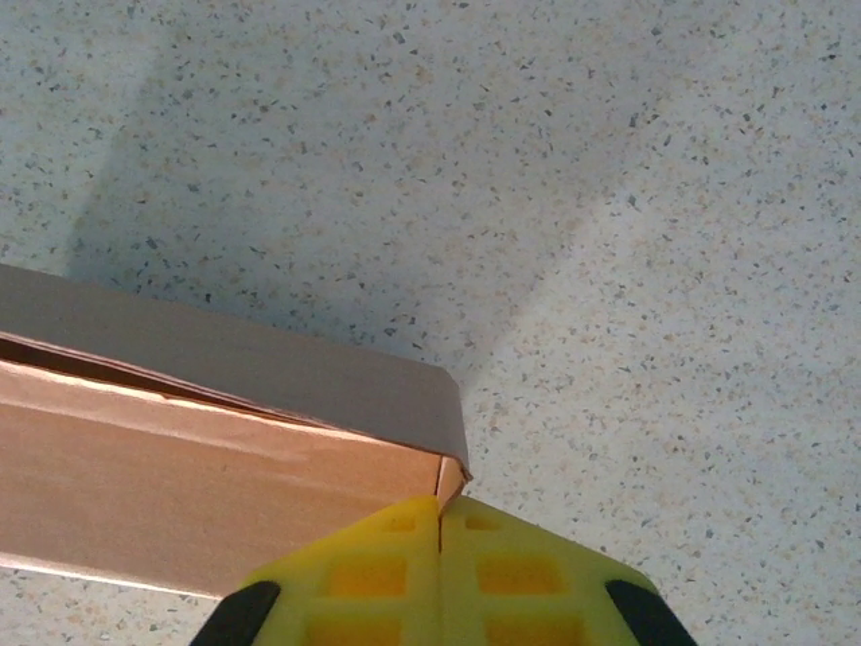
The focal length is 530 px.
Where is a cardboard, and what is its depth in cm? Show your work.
Location: (183, 444)
Edge pixels: (201, 593), (242, 322)
Size in the image = √((242 − 201)² + (593 − 322)²) = 274 px
Real size ≈ 5.8 cm
Depth = focal length × real size / size in the image = 530 × 5.8 / 274 = 11.2 cm
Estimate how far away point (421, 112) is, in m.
0.205
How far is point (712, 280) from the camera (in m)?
0.217
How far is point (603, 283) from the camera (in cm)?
21.4
